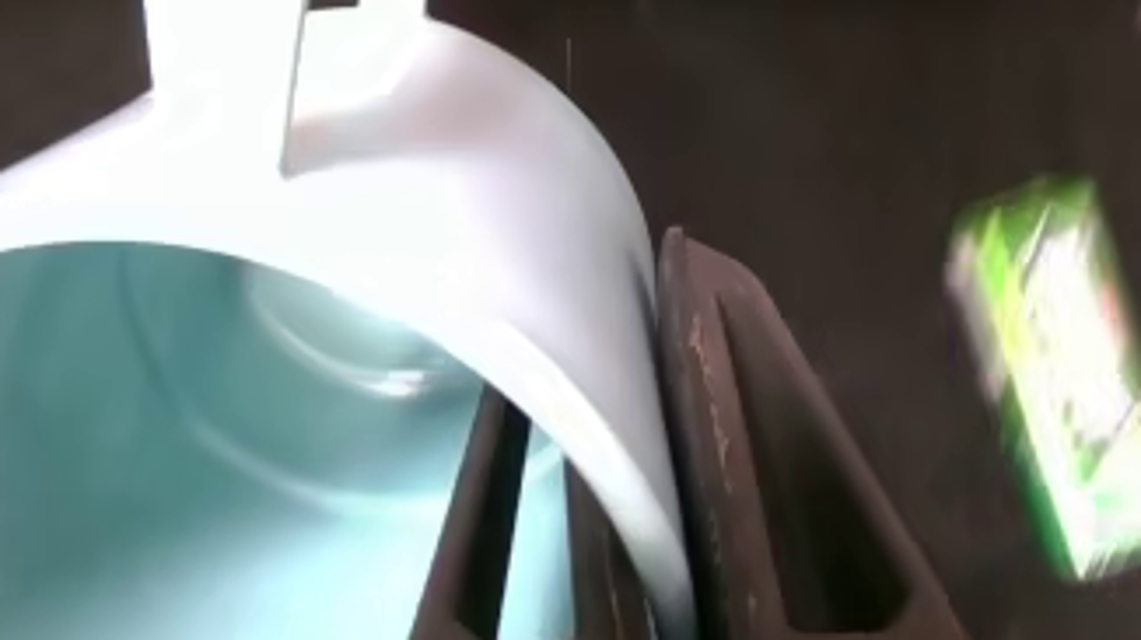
**Question:** Whats the length of the green gum pack
No need to be exact.
**Answer:** Roughly 9 centimetres.

